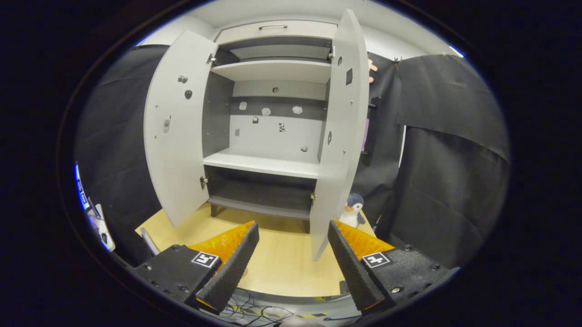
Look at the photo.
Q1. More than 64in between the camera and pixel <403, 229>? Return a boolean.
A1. false

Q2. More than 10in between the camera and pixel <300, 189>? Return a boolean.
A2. true

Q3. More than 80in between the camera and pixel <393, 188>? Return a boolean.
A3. false

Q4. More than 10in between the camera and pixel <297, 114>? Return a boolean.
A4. true

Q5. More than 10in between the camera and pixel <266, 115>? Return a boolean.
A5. true

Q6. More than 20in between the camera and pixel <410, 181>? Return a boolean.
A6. true

